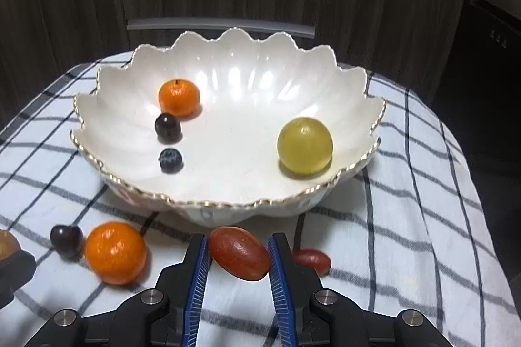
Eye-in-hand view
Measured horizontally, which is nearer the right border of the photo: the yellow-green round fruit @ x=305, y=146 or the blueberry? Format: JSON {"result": "the yellow-green round fruit"}
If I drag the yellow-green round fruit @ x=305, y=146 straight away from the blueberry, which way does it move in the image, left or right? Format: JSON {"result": "right"}
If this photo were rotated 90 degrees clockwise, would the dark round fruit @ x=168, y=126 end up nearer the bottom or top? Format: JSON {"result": "top"}
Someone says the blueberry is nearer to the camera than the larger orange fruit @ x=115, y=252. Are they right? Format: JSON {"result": "no"}
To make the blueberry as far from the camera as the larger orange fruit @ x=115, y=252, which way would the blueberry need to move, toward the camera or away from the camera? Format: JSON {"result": "toward the camera"}
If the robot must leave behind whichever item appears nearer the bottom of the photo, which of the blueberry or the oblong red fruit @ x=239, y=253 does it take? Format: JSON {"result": "the blueberry"}
